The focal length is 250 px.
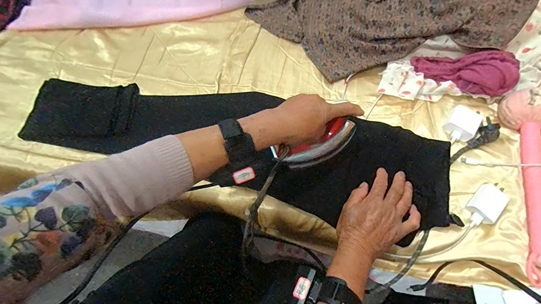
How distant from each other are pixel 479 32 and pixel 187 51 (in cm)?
63.5

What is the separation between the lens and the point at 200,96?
0.527 m

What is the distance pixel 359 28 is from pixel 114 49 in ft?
1.924

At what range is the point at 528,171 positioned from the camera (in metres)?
0.427

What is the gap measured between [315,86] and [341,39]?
14.2 cm

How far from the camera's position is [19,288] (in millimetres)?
187

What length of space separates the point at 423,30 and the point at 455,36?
0.068 meters

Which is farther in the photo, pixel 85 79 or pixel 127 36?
pixel 127 36

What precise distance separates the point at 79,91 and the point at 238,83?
323 millimetres

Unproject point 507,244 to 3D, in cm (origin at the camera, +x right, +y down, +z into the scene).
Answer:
(36.8, 14.3, 38.9)

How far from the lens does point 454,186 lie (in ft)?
1.427

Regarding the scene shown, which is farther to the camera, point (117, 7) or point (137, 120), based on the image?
point (117, 7)

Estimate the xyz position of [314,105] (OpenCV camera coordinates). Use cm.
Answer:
(6.5, -7.0, 37.2)

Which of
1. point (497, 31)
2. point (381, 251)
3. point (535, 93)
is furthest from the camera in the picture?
point (497, 31)

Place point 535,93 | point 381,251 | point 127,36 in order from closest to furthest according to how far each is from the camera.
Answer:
point 381,251, point 535,93, point 127,36

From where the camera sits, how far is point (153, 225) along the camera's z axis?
0.607 metres

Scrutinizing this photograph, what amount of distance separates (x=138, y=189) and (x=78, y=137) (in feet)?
1.079

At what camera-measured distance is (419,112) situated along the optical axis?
50.7cm

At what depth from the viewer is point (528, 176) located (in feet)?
1.391

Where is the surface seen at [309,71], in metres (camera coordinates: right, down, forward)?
(0.088, -0.181, 0.565)

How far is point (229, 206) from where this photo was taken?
44.3 centimetres

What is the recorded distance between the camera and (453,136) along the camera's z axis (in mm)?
476
